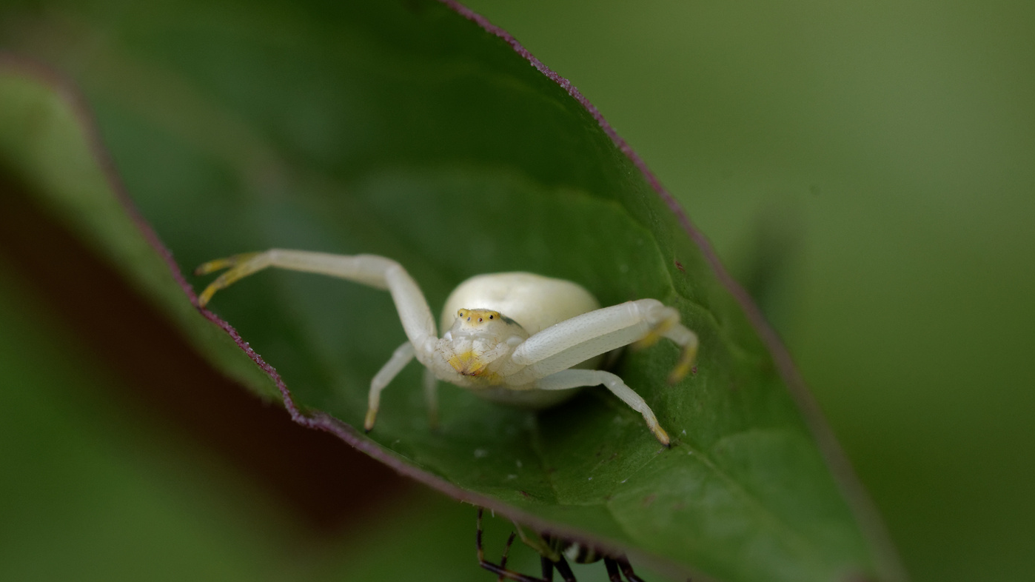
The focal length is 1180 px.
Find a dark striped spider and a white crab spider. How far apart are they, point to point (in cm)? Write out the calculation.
Dark striped spider: at (579, 556), depth ≈ 4.5 cm
White crab spider: at (494, 331), depth ≈ 4.5 cm
Difference in the image plane ≈ 0.9 cm
Depth difference = 4.5 - 4.5 = 0.0 cm
Distance = sqrt(difference in the image plane^2 + depth difference^2) = sqrt(0.9^2 + 0.0^2) = 0.9 cm
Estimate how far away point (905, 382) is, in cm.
6.5
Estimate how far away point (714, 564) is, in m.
0.03
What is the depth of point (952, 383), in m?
0.07
